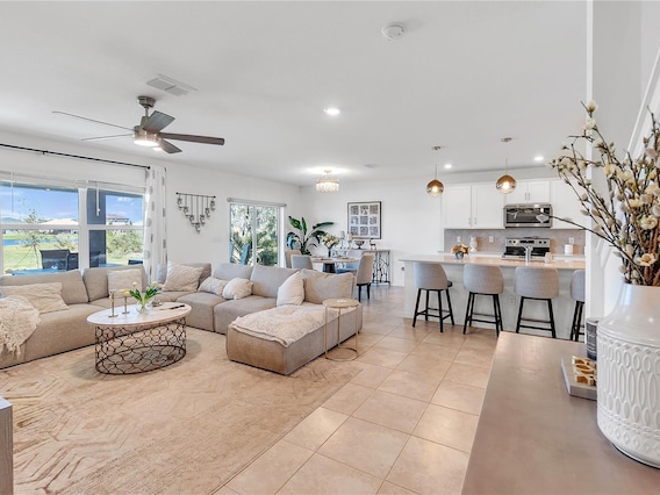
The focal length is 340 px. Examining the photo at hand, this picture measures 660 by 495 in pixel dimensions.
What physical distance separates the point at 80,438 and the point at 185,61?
8.90ft

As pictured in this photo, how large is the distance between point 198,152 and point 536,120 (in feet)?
15.5

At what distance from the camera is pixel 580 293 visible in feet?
11.8

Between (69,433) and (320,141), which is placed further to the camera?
(320,141)

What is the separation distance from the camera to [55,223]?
483cm

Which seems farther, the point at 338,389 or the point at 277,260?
the point at 277,260

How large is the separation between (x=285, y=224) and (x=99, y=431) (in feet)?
22.6

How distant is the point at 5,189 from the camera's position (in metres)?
4.37

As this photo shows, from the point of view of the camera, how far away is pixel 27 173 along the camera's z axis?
446 centimetres

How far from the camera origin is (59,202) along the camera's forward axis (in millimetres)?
4875

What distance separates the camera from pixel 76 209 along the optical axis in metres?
5.04

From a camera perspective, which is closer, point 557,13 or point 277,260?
point 557,13

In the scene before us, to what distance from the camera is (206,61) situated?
8.21 ft

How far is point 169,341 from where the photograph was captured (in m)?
4.12

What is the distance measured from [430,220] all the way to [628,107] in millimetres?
6185

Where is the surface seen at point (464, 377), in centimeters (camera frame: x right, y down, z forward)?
(125, 120, 309)

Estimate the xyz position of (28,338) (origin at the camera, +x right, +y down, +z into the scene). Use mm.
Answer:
(-3048, 924, 3505)

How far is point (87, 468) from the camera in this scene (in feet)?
6.56

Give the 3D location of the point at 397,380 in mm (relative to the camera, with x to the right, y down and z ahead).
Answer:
(621, 1207, 3040)

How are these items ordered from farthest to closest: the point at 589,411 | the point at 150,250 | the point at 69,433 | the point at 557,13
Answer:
the point at 150,250 → the point at 69,433 → the point at 557,13 → the point at 589,411

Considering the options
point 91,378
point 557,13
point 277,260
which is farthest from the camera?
point 277,260

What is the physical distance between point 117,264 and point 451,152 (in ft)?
18.5

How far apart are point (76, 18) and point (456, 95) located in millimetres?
2847
